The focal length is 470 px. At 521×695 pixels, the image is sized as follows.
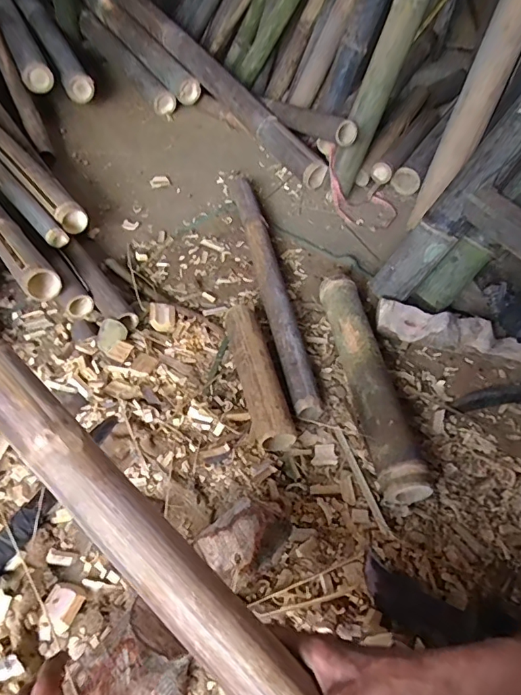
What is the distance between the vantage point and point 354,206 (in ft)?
3.652

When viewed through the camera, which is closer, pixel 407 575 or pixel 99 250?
pixel 407 575

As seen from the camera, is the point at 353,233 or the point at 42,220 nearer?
the point at 42,220

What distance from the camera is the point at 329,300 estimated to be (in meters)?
0.830

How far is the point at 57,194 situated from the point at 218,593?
79.6 cm

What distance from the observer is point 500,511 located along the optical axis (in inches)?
25.47

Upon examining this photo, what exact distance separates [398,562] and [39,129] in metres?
1.241

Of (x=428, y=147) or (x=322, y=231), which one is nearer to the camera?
(x=322, y=231)

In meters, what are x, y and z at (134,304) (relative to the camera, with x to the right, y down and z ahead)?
(-0.224, -0.077, 0.837)

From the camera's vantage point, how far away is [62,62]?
1.319m

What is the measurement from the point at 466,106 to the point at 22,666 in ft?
3.609

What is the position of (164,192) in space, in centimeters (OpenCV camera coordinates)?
(-22.7, -36.5, 110.9)

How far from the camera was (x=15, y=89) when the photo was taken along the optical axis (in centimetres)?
124.9

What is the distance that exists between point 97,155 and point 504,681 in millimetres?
1272

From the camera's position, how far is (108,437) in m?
0.663

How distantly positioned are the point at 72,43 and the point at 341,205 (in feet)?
3.545

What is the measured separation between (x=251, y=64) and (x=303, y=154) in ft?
1.645

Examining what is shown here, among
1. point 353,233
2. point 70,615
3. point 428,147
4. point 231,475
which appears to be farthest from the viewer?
point 428,147

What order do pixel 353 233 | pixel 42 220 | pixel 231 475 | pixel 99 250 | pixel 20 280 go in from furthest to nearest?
1. pixel 353 233
2. pixel 99 250
3. pixel 42 220
4. pixel 20 280
5. pixel 231 475

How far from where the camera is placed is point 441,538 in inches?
24.34

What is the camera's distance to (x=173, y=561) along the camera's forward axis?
0.389 metres

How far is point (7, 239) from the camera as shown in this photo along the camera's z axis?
0.808 meters

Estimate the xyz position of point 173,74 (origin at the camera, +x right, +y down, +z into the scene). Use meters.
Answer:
(-0.243, -0.769, 1.326)
